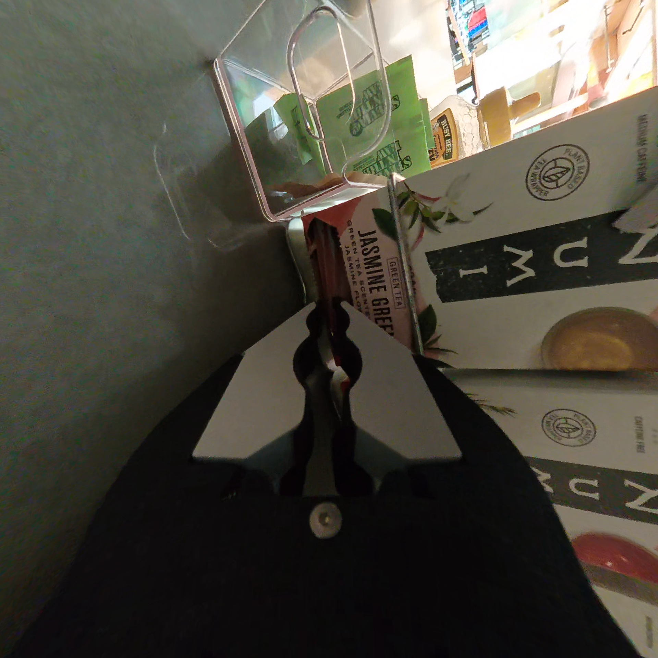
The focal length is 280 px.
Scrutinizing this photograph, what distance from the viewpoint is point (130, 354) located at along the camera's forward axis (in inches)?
3.65

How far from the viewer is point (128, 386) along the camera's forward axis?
0.091 m

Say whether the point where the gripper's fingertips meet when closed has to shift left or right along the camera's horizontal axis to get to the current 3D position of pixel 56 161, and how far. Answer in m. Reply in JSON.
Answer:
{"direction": "left", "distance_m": 0.082}

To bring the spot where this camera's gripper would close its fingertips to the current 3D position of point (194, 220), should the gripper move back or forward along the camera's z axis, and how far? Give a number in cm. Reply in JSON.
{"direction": "back", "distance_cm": 3.7}

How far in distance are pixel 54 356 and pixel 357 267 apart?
113 millimetres

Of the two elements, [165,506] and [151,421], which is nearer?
[165,506]

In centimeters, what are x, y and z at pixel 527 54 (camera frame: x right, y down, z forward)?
(279.6, -385.5, 387.9)

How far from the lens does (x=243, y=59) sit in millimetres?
137

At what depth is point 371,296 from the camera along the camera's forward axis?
134 mm

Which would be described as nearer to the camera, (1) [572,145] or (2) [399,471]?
(2) [399,471]

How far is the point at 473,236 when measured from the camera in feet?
0.351

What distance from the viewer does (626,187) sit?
0.277 ft

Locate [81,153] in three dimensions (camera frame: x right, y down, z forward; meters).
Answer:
(-0.078, -0.055, 0.087)

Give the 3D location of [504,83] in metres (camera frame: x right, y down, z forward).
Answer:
(2.638, -3.676, 4.139)

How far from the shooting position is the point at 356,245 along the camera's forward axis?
12.9 cm

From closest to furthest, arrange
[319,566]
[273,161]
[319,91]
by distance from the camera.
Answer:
[319,566] < [273,161] < [319,91]

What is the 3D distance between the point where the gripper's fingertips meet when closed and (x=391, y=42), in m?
0.380

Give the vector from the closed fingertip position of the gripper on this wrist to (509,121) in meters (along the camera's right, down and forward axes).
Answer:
(0.142, -0.149, 0.066)

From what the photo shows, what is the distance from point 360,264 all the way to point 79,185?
10.4 cm

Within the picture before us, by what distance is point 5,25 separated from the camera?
3.00 inches

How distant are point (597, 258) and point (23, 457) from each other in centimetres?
17.9

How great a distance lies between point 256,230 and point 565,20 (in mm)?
6238

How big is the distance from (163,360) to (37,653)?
2.89 inches

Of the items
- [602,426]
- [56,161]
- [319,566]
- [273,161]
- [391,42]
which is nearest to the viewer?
[319,566]

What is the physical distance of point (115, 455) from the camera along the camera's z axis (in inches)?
3.43

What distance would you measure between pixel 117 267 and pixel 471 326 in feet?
0.446

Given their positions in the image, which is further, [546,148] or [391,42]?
[391,42]
